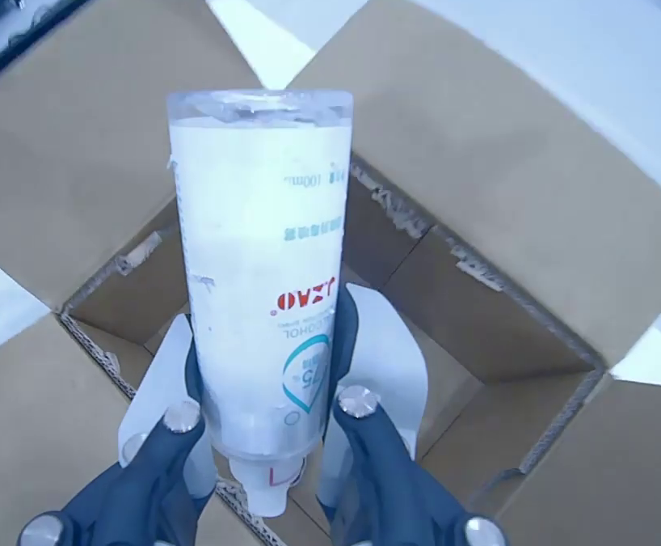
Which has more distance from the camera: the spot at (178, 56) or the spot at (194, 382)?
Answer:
spot at (178, 56)
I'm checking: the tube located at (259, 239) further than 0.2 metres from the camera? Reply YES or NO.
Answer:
NO.
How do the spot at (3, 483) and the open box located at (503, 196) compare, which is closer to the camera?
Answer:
spot at (3, 483)
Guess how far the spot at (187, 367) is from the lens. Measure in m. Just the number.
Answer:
0.100
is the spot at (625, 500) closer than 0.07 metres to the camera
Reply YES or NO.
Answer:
NO.
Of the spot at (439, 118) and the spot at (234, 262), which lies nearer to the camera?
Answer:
spot at (234, 262)
